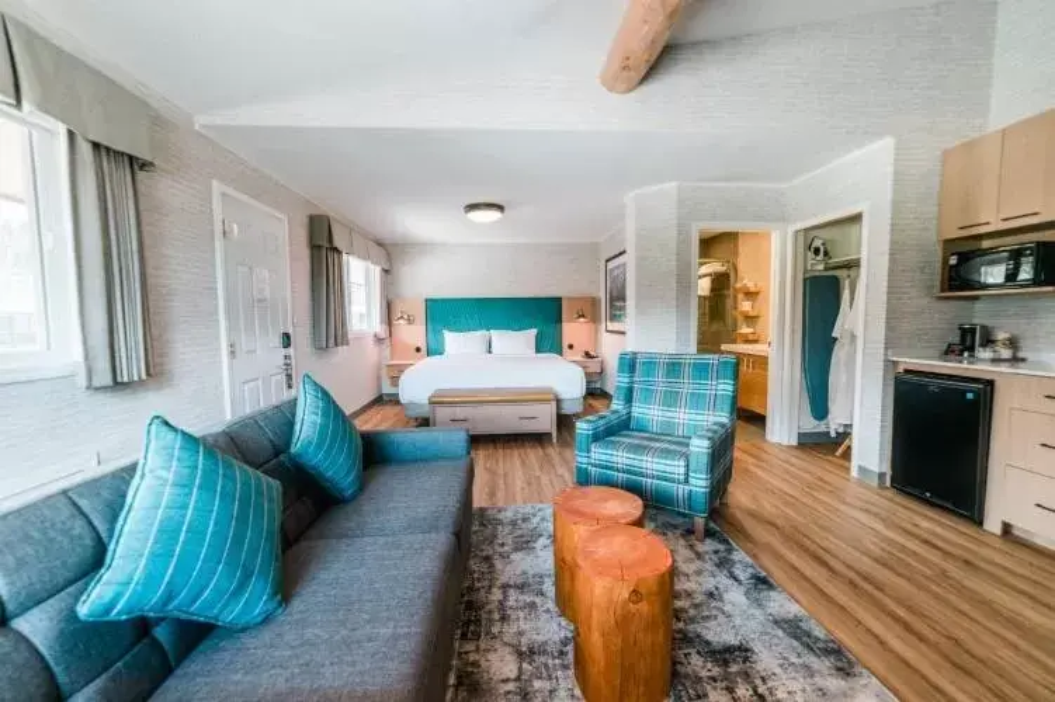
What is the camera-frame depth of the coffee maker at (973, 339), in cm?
265.8
